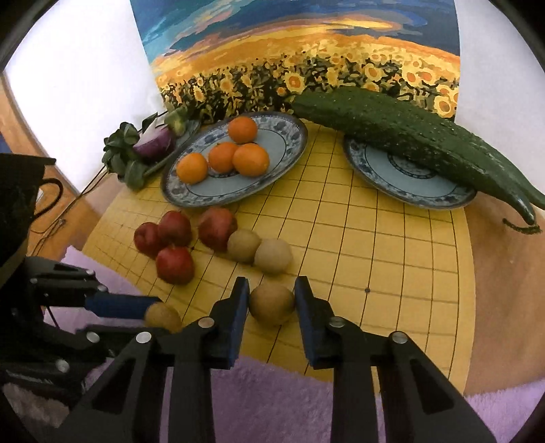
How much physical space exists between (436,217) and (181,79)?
16.30 inches

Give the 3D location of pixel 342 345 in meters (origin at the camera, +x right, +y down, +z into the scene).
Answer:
(0.025, 0.042, 0.064)

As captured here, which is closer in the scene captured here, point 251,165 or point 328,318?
point 328,318

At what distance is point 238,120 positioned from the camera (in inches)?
8.67

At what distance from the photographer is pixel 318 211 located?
16.4 centimetres

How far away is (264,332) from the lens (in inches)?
4.73

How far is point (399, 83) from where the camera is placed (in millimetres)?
170

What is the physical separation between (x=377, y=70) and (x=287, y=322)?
0.904ft

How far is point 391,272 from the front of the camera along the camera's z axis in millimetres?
121

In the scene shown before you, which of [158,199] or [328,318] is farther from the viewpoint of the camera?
[158,199]

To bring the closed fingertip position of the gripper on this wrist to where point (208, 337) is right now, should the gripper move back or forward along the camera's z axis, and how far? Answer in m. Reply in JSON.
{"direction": "back", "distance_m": 0.059}

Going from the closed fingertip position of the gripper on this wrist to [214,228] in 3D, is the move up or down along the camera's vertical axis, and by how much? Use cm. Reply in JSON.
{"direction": "up", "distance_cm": 3.6}

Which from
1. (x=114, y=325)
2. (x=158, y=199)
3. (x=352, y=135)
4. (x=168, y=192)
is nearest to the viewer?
(x=114, y=325)

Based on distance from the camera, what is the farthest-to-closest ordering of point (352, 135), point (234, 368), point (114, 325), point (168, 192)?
point (168, 192)
point (352, 135)
point (114, 325)
point (234, 368)

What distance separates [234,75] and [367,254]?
29.7 cm

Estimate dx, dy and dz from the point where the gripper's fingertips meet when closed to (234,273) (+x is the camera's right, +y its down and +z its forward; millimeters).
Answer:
(-30, -4, 21)

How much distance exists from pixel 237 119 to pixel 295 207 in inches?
5.33

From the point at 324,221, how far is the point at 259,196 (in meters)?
0.07

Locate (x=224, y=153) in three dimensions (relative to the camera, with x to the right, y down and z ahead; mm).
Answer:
(-49, -74, 194)

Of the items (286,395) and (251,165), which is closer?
(286,395)

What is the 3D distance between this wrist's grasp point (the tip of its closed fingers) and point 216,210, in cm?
7.0

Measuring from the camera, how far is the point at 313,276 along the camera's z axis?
0.13m

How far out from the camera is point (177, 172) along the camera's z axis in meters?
0.20

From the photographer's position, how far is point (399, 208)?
14.6 cm

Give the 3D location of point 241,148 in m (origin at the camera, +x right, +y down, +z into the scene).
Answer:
(-0.030, -0.076, 0.185)

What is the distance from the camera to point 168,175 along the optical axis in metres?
0.23

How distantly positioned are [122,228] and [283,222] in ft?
0.70
